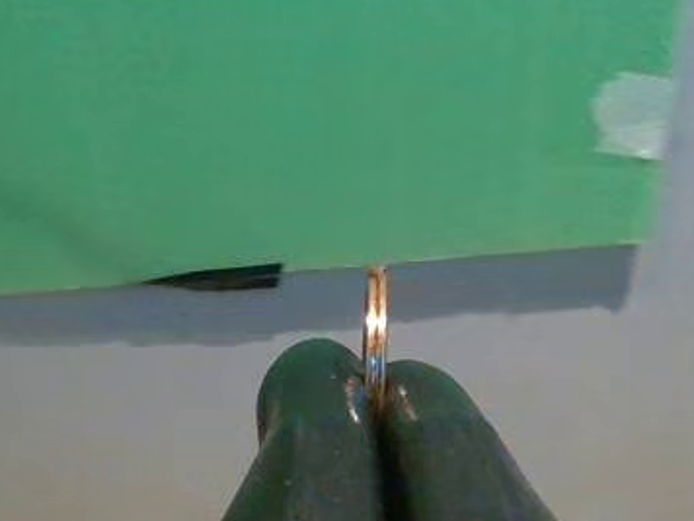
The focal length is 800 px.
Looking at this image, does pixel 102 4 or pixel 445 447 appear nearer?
pixel 445 447

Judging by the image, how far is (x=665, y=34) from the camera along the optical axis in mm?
427

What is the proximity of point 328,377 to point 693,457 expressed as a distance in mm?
569

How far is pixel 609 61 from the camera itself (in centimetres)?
43.0

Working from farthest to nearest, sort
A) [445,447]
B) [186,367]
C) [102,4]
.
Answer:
[186,367], [102,4], [445,447]

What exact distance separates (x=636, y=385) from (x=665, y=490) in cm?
10.7

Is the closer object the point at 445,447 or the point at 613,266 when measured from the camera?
the point at 445,447

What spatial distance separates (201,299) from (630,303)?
26.8 centimetres

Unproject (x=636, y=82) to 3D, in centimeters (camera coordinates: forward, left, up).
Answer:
(43.7, -15.3, 9.3)

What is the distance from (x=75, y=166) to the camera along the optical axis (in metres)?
0.422

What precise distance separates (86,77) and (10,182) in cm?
7.3

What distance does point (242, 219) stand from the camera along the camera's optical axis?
44.4 centimetres

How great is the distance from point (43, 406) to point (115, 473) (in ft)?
0.229

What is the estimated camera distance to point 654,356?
530 mm

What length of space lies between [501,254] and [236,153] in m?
0.168

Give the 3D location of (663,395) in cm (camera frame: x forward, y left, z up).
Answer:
(54.7, -21.5, -9.2)

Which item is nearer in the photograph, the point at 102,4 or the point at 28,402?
the point at 102,4

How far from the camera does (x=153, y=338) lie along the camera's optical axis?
480 millimetres

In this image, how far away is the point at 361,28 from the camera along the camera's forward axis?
0.407 metres

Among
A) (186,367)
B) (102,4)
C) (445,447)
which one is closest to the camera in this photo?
(445,447)

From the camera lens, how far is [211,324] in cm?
48.0

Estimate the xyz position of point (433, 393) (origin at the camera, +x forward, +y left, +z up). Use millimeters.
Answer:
(80, -9, -13)

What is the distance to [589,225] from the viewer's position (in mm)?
470
